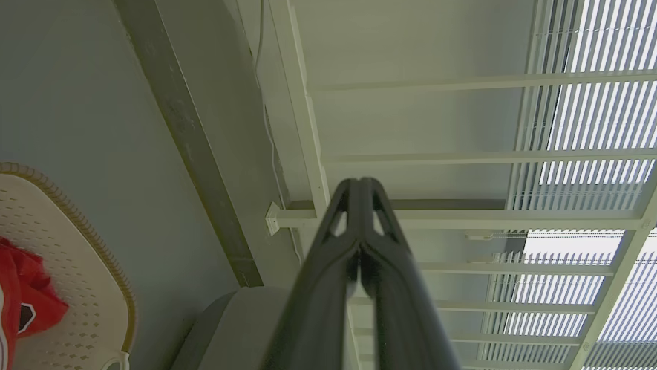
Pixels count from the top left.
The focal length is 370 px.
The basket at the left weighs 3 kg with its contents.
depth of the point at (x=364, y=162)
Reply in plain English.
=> Close to 35.3 in.
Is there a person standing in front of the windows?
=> No, nobody is standing in front of the windows.
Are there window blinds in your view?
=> Yes, there are slatted blinds over the windows.
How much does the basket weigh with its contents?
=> The basket weighs 3 kg with its contents.
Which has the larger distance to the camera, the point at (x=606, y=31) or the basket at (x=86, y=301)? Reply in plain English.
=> The more distant is the point at (x=606, y=31).
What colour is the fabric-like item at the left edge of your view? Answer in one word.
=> Red
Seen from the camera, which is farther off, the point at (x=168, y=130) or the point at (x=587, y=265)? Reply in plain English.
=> Looks like the point at (x=587, y=265).
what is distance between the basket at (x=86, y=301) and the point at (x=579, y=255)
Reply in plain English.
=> About 48.8 in.
